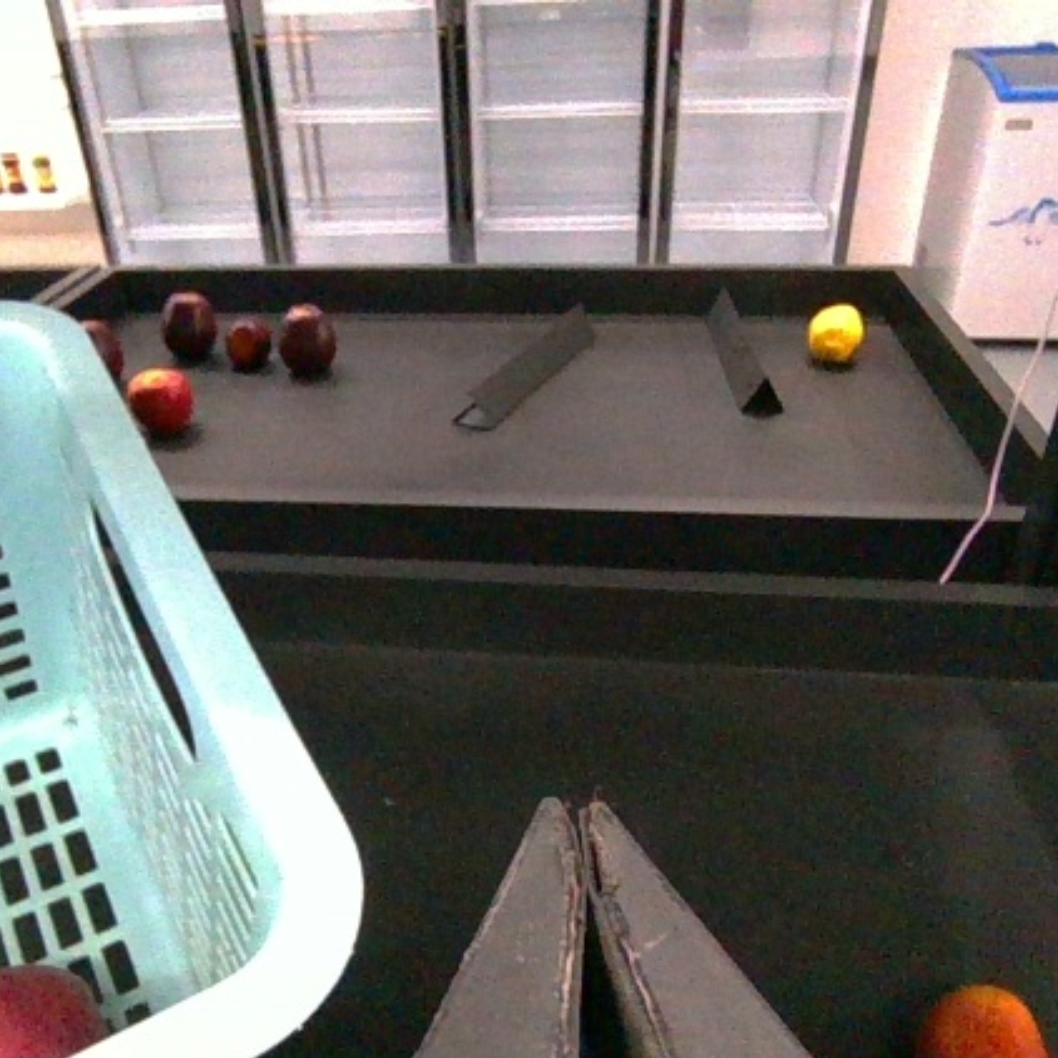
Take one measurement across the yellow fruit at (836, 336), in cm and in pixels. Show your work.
Real span ≈ 8.1 cm
Endpoints: (836, 304), (836, 369)
Apparent span = 369 − 304 = 65 px
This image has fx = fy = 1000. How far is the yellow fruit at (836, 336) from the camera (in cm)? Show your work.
Depth = focal length × real span ÷ apparent span = 1000 × 8.1 ÷ 65 = 124.6 cm
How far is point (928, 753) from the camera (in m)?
0.71
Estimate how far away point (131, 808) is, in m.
0.41
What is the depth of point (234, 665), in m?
0.25
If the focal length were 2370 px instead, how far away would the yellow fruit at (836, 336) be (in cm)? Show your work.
Depth = focal length × real span ÷ apparent span = 2370 × 8.1 ÷ 65 = 295.3 cm
